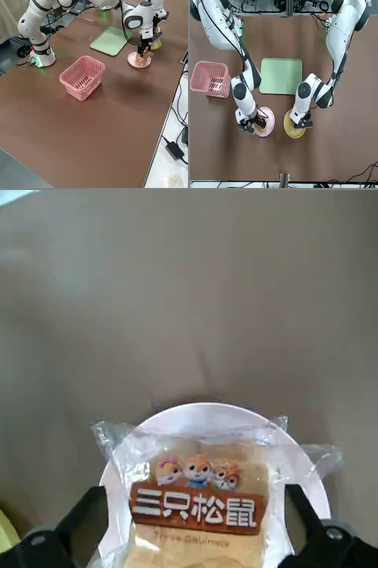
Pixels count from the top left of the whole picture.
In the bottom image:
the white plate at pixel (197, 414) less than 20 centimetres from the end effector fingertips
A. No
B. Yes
B.
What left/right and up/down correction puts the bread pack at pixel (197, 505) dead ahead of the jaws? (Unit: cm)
left by 0.1 centimetres and down by 1.3 centimetres
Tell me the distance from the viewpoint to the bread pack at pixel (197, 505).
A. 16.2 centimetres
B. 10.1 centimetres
A.
